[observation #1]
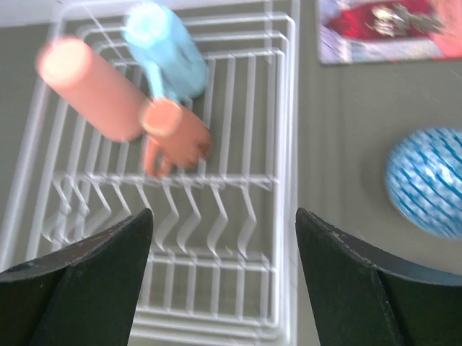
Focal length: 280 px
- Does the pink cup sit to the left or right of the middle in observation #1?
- left
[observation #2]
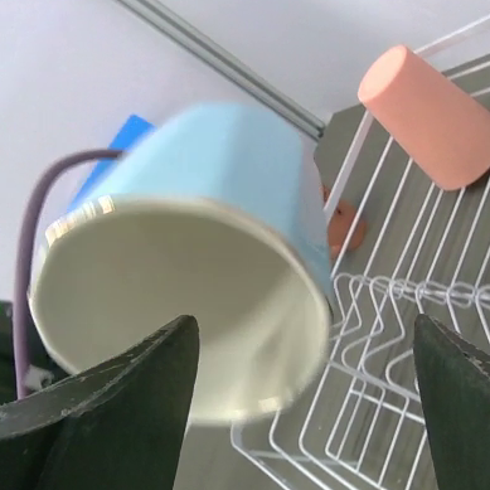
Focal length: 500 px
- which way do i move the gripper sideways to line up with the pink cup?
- right
